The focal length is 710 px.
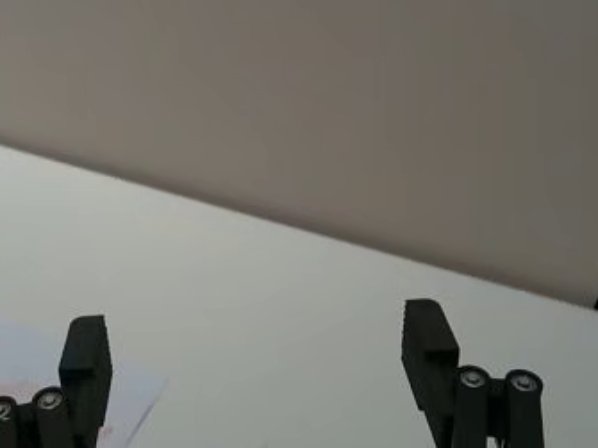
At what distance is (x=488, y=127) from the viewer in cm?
39.0

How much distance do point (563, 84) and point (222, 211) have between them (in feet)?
0.74

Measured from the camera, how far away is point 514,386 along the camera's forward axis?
0.16 meters

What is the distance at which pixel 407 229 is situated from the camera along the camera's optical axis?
17.56 inches

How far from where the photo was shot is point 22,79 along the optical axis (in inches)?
19.12

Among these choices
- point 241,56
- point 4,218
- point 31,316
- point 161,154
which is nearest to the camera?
point 31,316

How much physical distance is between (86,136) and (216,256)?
14.2 centimetres

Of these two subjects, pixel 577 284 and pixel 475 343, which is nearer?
pixel 475 343

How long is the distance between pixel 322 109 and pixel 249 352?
14.7cm

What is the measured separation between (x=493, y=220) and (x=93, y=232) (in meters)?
0.25

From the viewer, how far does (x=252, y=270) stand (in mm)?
432

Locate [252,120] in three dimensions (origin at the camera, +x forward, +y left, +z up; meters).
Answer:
(0.440, 0.030, 0.066)

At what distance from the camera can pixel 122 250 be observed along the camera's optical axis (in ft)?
1.43

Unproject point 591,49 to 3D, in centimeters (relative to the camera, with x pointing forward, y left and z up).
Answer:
(34.9, -14.2, 8.6)

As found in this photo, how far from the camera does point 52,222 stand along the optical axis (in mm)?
451

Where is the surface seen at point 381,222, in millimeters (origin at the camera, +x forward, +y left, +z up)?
(450, -51, 2)

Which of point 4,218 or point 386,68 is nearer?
point 386,68

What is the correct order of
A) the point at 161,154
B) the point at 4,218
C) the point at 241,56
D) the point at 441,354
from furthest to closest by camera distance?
the point at 161,154 > the point at 4,218 > the point at 241,56 > the point at 441,354

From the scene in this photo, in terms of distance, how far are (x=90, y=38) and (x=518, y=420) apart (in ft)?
1.25

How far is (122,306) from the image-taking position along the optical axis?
0.40 meters

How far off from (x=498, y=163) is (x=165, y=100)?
0.21m

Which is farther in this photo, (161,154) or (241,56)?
(161,154)

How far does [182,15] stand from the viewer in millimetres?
413
